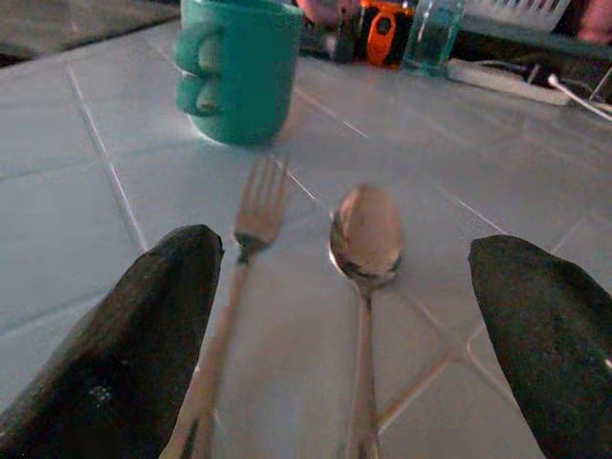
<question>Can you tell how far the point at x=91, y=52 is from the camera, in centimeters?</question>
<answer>Approximately 40.6 cm.</answer>
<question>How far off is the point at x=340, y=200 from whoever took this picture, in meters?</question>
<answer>Approximately 0.241 m.</answer>
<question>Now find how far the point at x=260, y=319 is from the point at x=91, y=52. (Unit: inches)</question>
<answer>Approximately 15.4 in.</answer>
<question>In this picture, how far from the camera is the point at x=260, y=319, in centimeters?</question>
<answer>Approximately 15.5 cm.</answer>
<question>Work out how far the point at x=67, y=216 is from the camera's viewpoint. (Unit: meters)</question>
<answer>Approximately 0.185 m.</answer>
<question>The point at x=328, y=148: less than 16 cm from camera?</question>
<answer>No.</answer>
